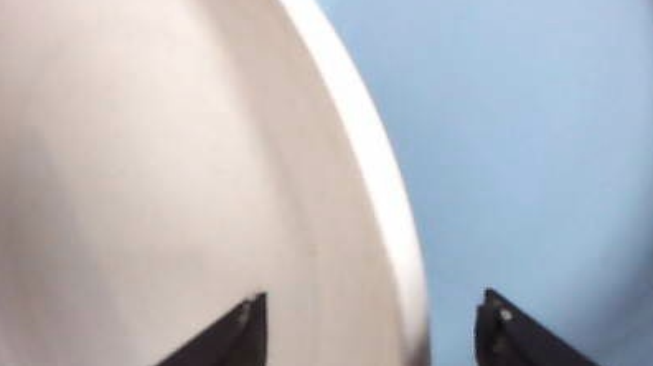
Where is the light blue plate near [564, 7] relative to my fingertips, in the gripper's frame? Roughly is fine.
right: 6cm, then up: 4cm, then forward: 13cm
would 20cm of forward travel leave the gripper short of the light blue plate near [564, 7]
no
